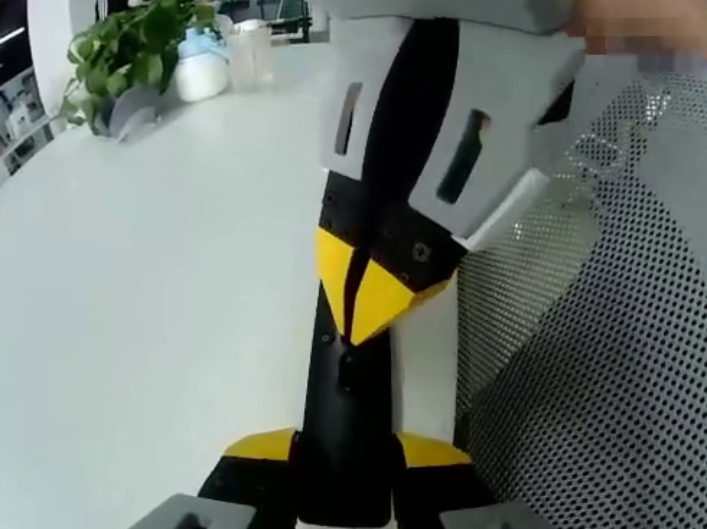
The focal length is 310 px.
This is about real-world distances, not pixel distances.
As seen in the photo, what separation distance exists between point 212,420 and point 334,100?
0.157 meters

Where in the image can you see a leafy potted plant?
(133, 48)

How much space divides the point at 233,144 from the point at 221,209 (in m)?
0.126

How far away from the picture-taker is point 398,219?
105 mm

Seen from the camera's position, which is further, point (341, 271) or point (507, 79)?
point (341, 271)

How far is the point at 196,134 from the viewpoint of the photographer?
343mm

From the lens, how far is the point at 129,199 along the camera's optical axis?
0.252 metres

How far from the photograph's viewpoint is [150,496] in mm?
94

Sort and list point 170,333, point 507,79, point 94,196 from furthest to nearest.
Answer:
point 94,196 > point 170,333 > point 507,79

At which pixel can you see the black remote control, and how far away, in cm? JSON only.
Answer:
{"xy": [345, 415], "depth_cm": 12.4}

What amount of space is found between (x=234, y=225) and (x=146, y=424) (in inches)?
6.10

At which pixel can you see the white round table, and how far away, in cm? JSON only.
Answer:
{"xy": [133, 329], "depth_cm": 15.8}

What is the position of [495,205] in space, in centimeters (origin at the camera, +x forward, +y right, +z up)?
(7.4, 3.8, 1.6)

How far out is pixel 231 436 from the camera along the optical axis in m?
0.123

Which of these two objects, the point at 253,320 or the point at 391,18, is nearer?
the point at 391,18

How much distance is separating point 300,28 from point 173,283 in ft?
5.915

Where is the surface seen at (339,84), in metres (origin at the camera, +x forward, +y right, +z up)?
(0.100, -0.005, 0.068)

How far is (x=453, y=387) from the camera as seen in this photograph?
140mm

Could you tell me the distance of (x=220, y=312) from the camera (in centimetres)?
17.0

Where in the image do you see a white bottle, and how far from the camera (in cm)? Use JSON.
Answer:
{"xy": [202, 67], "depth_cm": 41.6}

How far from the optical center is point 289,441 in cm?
9.1
